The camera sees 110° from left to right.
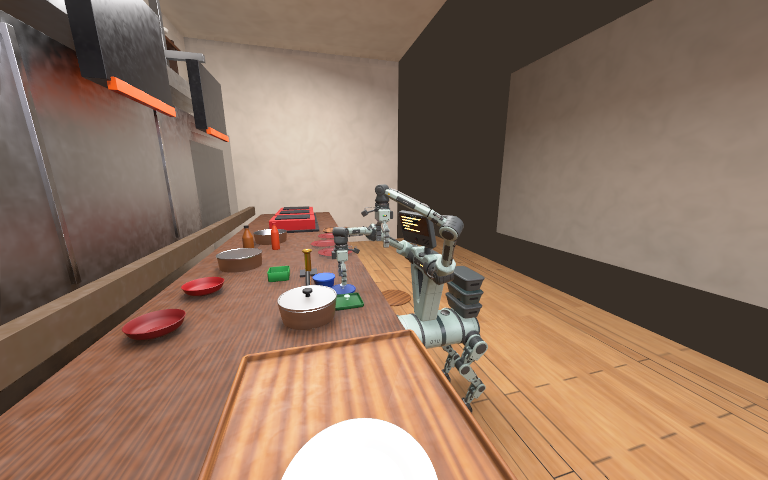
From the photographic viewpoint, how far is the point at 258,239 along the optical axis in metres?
2.31

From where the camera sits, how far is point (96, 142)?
1.45 meters

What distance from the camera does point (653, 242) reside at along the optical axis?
410.5 cm

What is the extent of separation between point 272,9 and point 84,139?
3.98m

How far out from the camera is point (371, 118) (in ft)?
19.59

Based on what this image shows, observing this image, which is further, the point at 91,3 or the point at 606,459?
the point at 606,459

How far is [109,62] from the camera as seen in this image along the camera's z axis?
1.33 m

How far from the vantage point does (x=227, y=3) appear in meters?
3.90

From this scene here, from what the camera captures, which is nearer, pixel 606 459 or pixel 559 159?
pixel 606 459

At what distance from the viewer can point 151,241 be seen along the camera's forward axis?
188.5 cm

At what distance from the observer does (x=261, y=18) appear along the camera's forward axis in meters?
4.27

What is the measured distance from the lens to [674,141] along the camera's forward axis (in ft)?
12.47

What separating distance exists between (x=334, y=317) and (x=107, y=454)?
67.1cm

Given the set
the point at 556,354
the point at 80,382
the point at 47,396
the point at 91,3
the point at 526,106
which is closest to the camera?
the point at 47,396

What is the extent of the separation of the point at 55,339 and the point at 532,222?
23.386 feet

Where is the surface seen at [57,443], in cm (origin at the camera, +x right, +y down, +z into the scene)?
(-70.3, 43.8, 58.0)

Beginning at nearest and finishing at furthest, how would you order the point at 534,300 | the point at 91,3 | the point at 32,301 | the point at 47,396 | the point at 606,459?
the point at 47,396 → the point at 32,301 → the point at 91,3 → the point at 606,459 → the point at 534,300

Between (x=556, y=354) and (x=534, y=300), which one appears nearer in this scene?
(x=556, y=354)

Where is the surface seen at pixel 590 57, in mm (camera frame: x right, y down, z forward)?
(3699, -3269, 4827)

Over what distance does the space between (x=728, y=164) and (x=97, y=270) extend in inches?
242.23

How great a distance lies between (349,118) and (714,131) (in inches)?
222.51

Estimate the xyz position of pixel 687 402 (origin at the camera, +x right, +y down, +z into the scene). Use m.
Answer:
(2.043, 1.094, 1.814)

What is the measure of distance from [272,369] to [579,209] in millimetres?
6097
